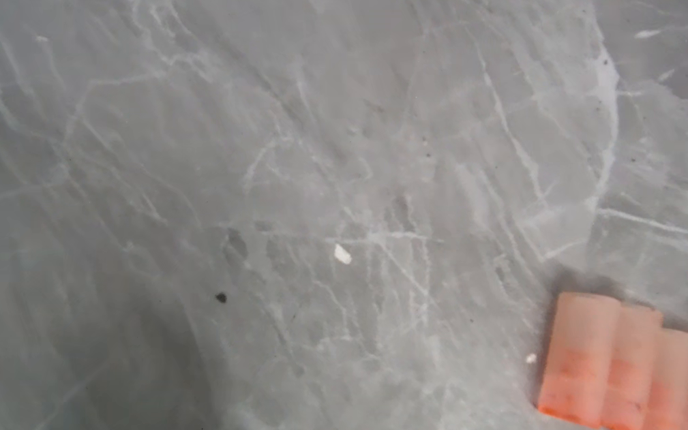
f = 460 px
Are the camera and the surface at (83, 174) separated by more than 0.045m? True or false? True.
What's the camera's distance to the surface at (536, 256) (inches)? About 6.2in.
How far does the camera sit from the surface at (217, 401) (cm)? About 10.9cm.
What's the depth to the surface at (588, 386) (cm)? About 14.3cm.
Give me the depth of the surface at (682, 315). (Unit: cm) About 18.0cm.
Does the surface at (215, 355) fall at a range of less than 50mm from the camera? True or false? False.
